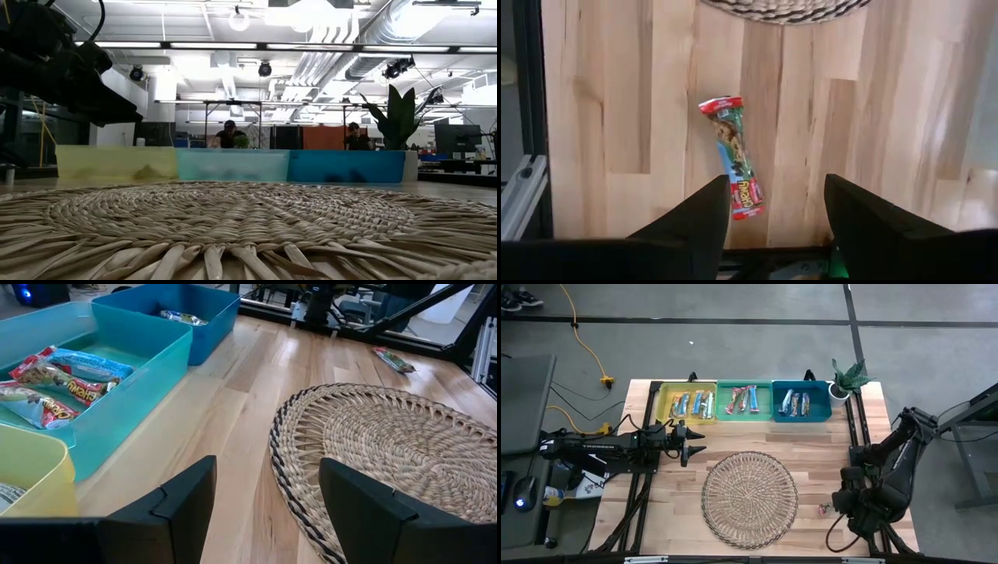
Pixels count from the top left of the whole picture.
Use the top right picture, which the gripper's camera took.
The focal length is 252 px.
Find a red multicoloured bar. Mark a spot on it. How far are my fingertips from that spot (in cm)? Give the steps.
Where the fingertips would meet: pixel (776, 184), depth ≈ 10.9 cm
Red multicoloured bar: pixel (736, 170), depth ≈ 25.2 cm
Forward = object depth - fingertip depth = 25.2 - 10.9 = 14.3 cm
Right of the fingertips ≈ -2.6 cm
Down from the fingertips ≈ 1.1 cm
Total distance = √(forward² + right² + down²) = √(14.3² + (-2.6)² + 1.1²) = 14.6 cm
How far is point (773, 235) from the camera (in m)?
0.283
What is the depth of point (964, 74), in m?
0.298
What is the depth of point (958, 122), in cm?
30.5
